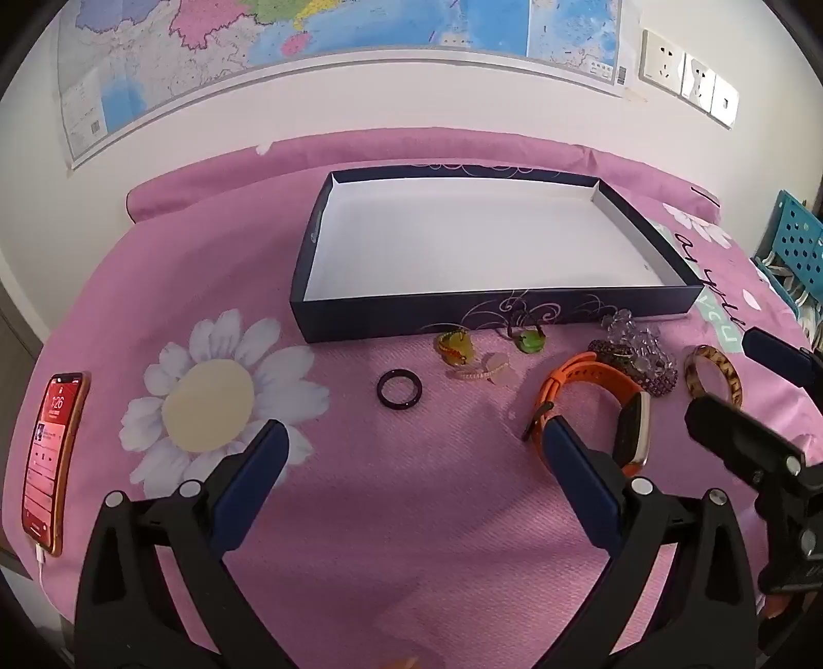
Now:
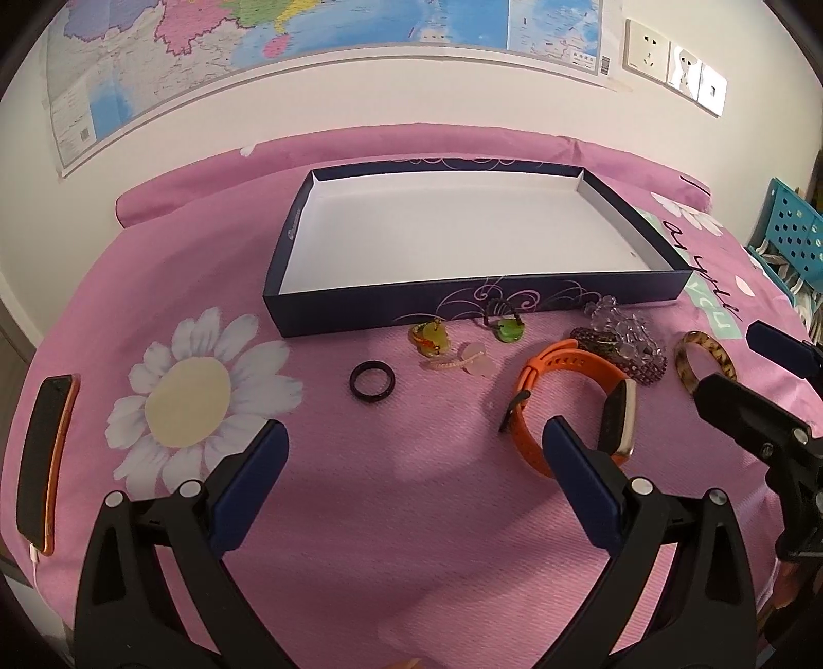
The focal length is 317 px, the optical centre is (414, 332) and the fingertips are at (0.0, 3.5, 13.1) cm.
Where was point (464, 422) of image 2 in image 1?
[488, 431]
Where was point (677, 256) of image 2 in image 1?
[688, 269]
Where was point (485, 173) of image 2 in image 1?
[503, 181]
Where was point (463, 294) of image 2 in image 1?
[488, 306]
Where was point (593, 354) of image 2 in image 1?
[610, 367]
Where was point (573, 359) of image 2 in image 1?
[592, 371]
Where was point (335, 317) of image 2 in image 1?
[362, 325]
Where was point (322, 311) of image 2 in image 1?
[348, 318]
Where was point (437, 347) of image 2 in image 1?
[464, 357]
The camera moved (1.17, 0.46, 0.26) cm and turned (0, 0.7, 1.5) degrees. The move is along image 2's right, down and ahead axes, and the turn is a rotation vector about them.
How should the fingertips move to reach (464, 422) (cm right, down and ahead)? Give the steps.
Same point in image 1: (488, 431)
Lens distortion: too large to triangulate
Depth ≈ 13.7 cm
Right of the camera = (x - centre x) × depth / focal length = (464 - 414) × 13.7 / 317 = 2.2 cm
Down from the camera = (y - centre y) × depth / focal length = (422 - 332) × 13.7 / 317 = 3.9 cm
From the fingertips = (right, down, depth) - fingertips = (2.2, 3.9, 13.7) - (0.0, 3.5, 13.1) = (2.2, 0.4, 0.6) cm
Would the fingertips close on that exact spot? maybe
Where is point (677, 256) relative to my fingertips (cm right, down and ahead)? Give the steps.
Same point in image 1: (688, 269)
Lens distortion: too large to triangulate
Depth ≈ 18.2 cm
Right of the camera ≈ 21.1 cm
Down from the camera ≈ -6.1 cm
From the fingertips = (right, down, depth) - fingertips = (21.1, -6.1, 18.2) - (0.0, 3.5, 13.1) = (21.1, -9.6, 5.1) cm
Would the fingertips close on that exact spot? no
